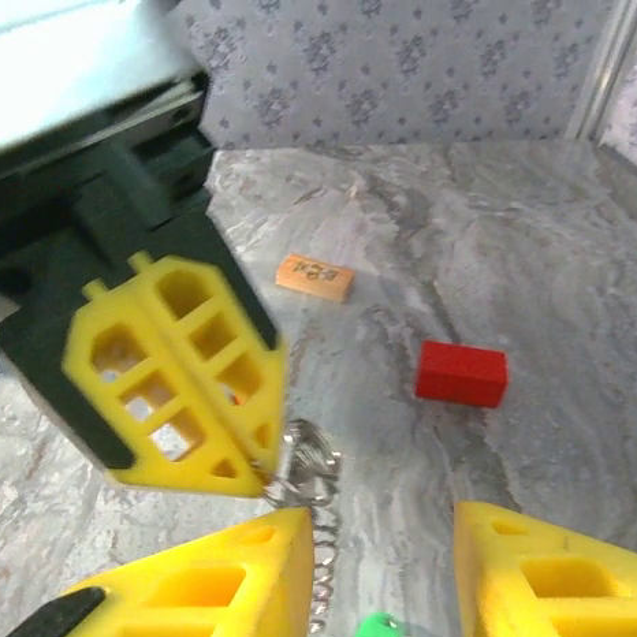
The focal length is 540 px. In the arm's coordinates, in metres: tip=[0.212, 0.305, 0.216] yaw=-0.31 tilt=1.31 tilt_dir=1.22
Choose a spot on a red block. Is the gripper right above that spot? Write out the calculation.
Red block: pixel (457, 375)
Where the gripper would land: below the image
Error right in the image ≈ 0.074 m
Error up in the image ≈ 0.204 m
Image right, in the arm's axes = (cos(yaw), sin(yaw)) = (cos(-0.31), sin(-0.31)) = (0.952, -0.305)
Image up, in the arm's axes = (-sin(yaw), cos(yaw)) = (0.305, 0.952)
Move = error right × image right + error up × image up = 0.074 × (0.952, -0.305) + 0.204 × (0.305, 0.952) = (0.133, 0.172) m
Goal = tip + move = (0.212, 0.305) + (0.133, 0.172) = (0.345, 0.477) m
Length of the move = √(0.133² + 0.172²) = 0.217 m
Lined up (within 0.02 m)? 0.217 ≥ 0.02, so no
